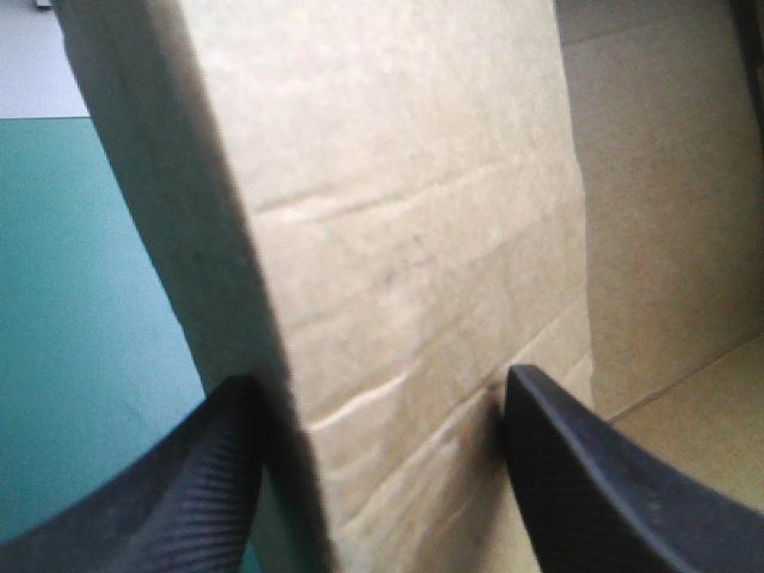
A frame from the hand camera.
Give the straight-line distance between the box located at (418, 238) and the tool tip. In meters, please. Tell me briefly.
The box located at (418, 238) is located 0.037 meters from the end effector's fingertips.
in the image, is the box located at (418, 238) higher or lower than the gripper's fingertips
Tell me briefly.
The box located at (418, 238) is higher in the image.
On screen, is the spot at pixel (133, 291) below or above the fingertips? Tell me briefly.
The spot at pixel (133, 291) appears above the fingertips in the image.
